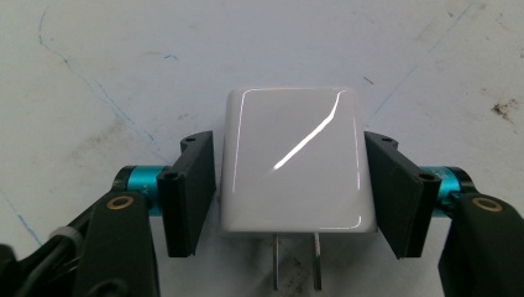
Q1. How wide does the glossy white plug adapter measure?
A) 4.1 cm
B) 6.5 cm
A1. A)

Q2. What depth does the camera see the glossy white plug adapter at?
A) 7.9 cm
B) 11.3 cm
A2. A)

